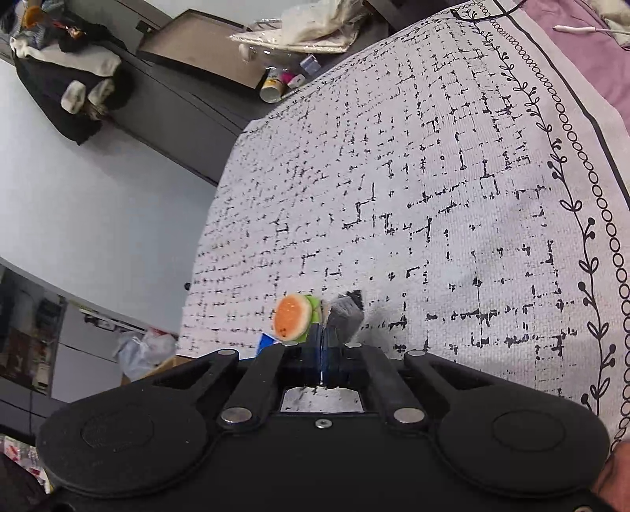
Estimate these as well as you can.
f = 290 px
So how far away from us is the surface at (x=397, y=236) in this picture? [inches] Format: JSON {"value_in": 10.2}
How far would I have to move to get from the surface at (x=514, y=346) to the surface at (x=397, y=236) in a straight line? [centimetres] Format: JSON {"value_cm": 14.1}
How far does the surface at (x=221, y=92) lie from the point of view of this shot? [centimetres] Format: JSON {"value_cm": 71.3}
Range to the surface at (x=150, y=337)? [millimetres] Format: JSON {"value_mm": 1276}
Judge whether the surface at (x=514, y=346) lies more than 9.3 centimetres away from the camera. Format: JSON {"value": true}
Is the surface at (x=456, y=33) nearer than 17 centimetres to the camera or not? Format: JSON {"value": false}
